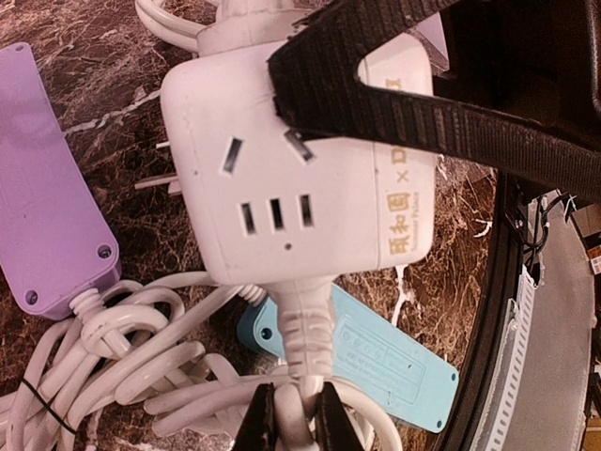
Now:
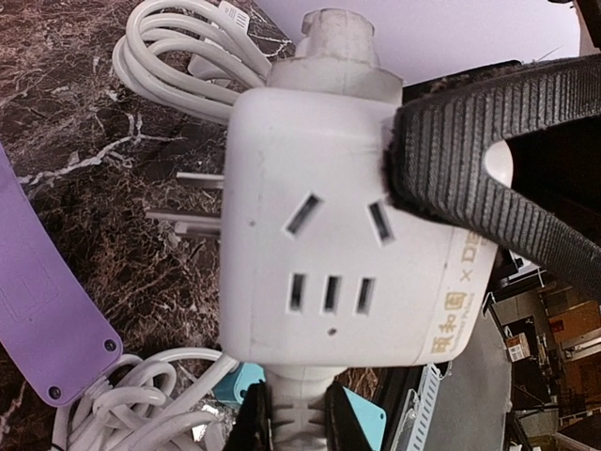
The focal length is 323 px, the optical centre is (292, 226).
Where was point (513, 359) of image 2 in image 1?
[595, 271]
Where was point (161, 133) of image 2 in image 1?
hidden
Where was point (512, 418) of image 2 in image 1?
[597, 334]
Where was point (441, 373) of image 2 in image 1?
[535, 282]
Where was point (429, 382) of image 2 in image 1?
[526, 292]
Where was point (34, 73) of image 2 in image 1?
[76, 26]
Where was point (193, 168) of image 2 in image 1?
hidden
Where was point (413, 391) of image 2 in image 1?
[513, 300]
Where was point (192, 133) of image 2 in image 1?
hidden
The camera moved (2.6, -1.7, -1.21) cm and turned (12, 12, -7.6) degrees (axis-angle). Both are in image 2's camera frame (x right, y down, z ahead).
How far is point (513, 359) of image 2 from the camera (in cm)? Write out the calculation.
In image 1: (595, 271)
Lens distortion: too large to triangulate
Depth: about 67.2 cm
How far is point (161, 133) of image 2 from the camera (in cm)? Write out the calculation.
In image 1: hidden, so can't triangulate
Depth: about 25.1 cm
